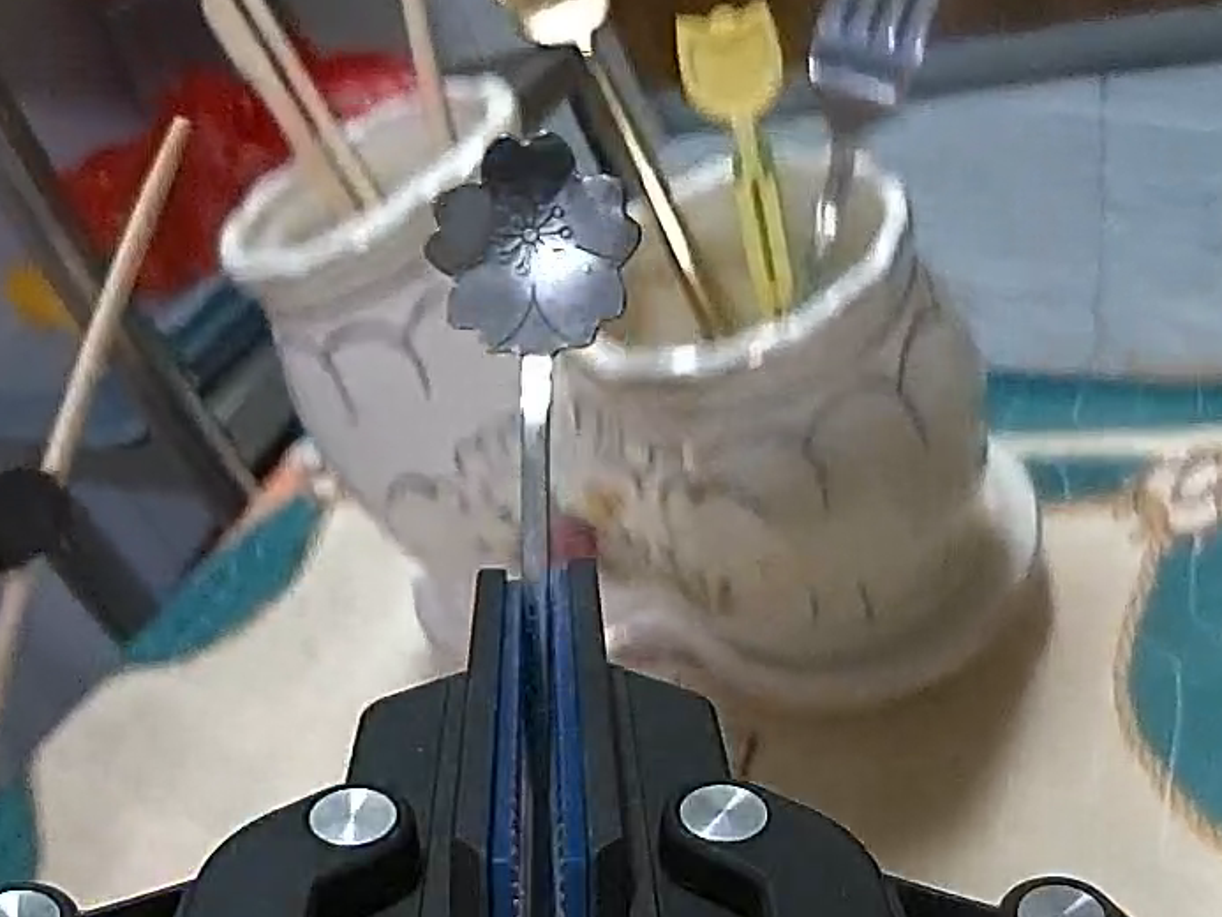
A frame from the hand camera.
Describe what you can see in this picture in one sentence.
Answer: Your gripper is holding a metal spoon with a flower-shaped head in front of a whitish double utensil holder containing a fork, a yellow tulip-shaped utensil, a gold-coloured utensil and some wooden sticks.
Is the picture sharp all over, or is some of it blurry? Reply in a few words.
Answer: Some of it is blurry.
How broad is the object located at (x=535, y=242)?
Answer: 1.1in.
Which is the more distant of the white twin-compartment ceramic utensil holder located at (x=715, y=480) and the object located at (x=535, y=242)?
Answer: The white twin-compartment ceramic utensil holder.
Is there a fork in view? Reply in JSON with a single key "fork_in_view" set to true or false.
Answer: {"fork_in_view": true}
